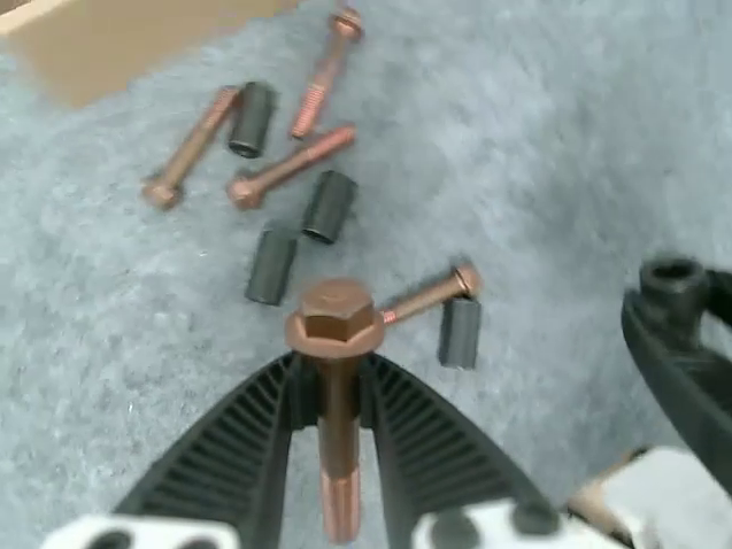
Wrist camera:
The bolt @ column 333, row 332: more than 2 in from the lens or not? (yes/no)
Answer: Yes.
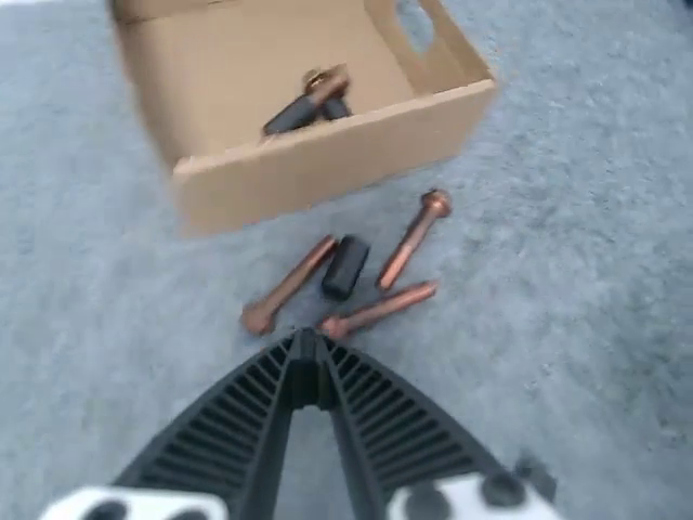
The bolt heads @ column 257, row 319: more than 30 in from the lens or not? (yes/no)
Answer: No.
